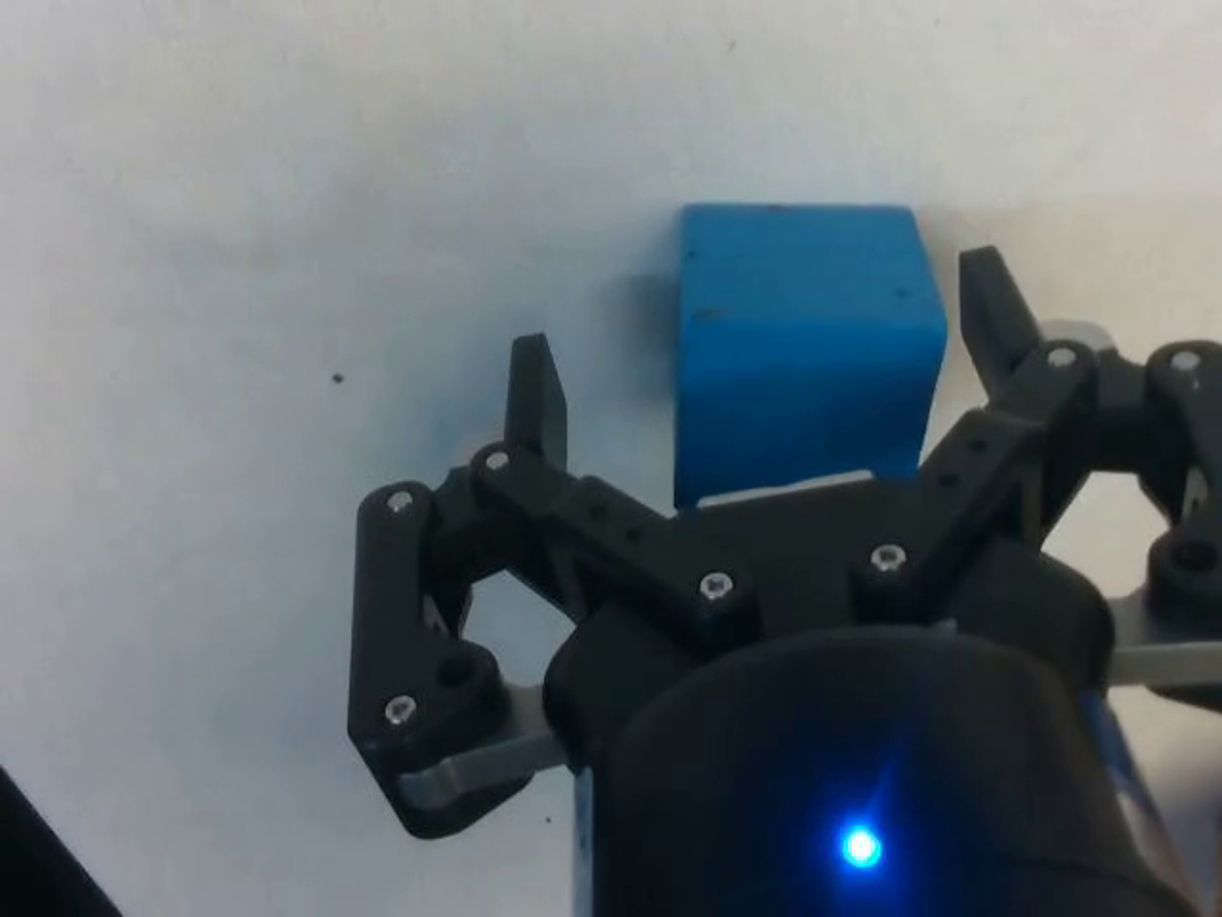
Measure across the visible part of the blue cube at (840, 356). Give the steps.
Physical size ≈ 4.9 cm
Endpoints: (676, 356), (944, 356)
Apparent size = 944 - 676 = 268 px
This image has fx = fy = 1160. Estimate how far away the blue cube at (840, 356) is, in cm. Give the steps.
Distance from the camera = focal length * physical size / apparent size = 1160 * 4.9 / 268 = 21.2 cm
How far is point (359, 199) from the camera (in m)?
0.258
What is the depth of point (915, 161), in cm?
24.7
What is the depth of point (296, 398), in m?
0.292
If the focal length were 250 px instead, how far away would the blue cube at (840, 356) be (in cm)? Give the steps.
Distance from the camera = focal length * physical size / apparent size = 250 * 4.9 / 268 = 4.6 cm
